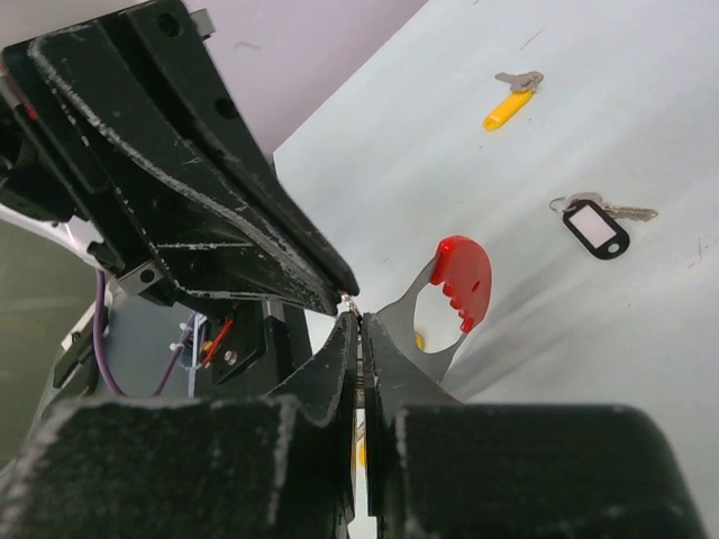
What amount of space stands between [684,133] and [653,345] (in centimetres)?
13.5

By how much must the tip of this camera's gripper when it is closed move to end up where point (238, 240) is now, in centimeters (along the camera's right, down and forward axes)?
(-4.3, -2.8, 0.7)

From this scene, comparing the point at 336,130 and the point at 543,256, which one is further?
the point at 336,130

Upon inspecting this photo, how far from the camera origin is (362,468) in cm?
9.8

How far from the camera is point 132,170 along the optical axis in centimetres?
15.8

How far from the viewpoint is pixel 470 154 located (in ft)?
1.220

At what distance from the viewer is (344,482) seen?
0.061 metres

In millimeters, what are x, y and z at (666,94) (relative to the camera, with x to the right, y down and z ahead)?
(194, -114, 278)

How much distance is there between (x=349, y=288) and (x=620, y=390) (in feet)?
0.511

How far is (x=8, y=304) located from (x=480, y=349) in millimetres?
1417

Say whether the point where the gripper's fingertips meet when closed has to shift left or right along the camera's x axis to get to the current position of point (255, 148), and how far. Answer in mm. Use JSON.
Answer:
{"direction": "left", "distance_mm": 38}

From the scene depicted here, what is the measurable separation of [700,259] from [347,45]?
56.0 cm

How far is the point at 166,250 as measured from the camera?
17.4 centimetres

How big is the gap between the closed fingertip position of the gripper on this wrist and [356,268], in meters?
0.245

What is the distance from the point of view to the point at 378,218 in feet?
1.347

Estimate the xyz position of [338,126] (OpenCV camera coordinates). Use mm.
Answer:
(-33, -187, 562)

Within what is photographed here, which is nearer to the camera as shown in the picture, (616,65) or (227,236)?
(227,236)

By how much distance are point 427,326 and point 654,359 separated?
139 millimetres

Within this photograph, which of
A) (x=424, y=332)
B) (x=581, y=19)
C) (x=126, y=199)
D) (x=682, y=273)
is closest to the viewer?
(x=126, y=199)

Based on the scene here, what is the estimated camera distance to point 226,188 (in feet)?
0.478

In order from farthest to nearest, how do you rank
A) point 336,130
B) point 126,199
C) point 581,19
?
point 336,130
point 581,19
point 126,199

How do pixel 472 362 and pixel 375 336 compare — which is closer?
pixel 375 336

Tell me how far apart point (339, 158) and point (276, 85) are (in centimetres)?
22.0

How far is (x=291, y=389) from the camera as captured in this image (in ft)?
0.278

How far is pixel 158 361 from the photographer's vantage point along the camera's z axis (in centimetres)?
56.2

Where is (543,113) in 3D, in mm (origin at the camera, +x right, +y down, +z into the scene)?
(140, -124, 341)

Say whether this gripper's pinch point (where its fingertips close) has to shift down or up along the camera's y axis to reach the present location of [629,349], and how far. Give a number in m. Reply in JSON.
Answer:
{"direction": "down", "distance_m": 0.022}
